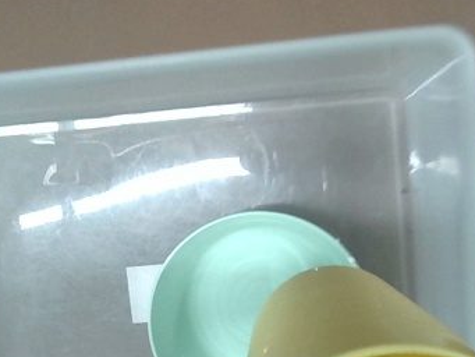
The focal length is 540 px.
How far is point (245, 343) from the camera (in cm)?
33.4
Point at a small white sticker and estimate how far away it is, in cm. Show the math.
Position in the image: (141, 276)
Opposite edges: (144, 265), (144, 322)
Apparent span = 322 - 265 = 57 px
Actual span ≈ 3.6 cm
Depth = focal length * actual span / apparent span = 540 * 3.6 / 57 = 34.1 cm
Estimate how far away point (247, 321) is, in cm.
33.2
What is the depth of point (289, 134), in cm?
32.1
